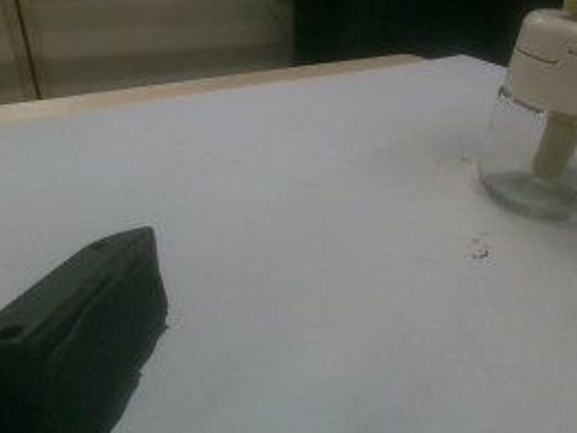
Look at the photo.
Q1. How far into the scene is the spot at (164, 25), counting from the camera?
(A) 78.5 cm
(B) 156.5 cm
A1. (B)

Q2. Along the viewing direction, how far away is the spot at (386, 140)?
(A) 153.2 cm
(B) 37.7 cm
(C) 308.9 cm
(D) 76.0 cm
A2. (B)

Q3. Of the two, the spot at (59, 320) and the spot at (29, 223), which is closest to the camera?
(A) the spot at (29, 223)
(B) the spot at (59, 320)
A3. (B)

Q4. What's the camera's distance to the spot at (519, 403)?
(A) 16.8 cm
(B) 7.8 cm
(C) 36.0 cm
(D) 77.1 cm
A4. (A)

Q5. camera to the spot at (412, 251) distance pls
(A) 51.2 cm
(B) 106.0 cm
(C) 24.7 cm
A5. (C)

Q6. Estimate the real-world distance between the spot at (386, 140) and the spot at (59, 320).
(A) 59.2 cm
(B) 19.5 cm
(C) 34.0 cm
A6. (C)

Q7. Tell me the distance from the viewpoint to the spot at (373, 209).
(A) 57.0 cm
(B) 28.2 cm
(C) 232.6 cm
(D) 115.1 cm
A7. (B)

Q8. What's the length of the vector from the spot at (412, 251) to the spot at (29, 223)?
(A) 19.8 cm
(B) 59.0 cm
(C) 34.2 cm
(D) 11.5 cm
A8. (A)

